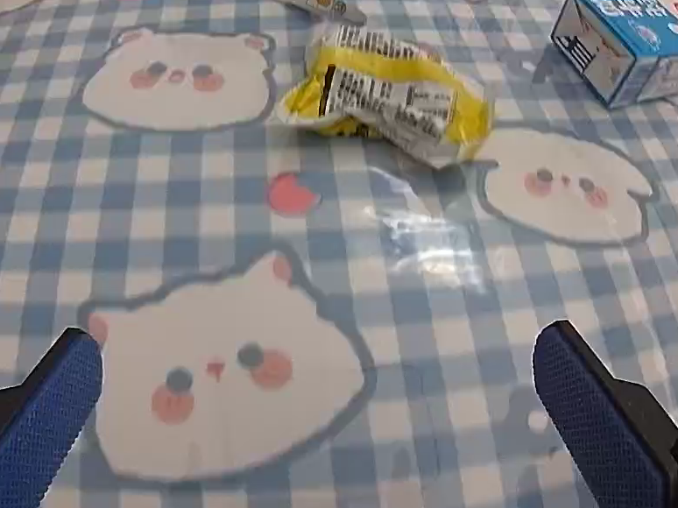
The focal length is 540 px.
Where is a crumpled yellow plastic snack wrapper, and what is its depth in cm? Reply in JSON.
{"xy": [389, 99], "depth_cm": 24.4}
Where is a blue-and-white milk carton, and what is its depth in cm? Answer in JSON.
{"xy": [635, 43], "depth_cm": 24.8}
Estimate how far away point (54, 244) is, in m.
0.21
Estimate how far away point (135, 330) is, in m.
0.19
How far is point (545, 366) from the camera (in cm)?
10.5
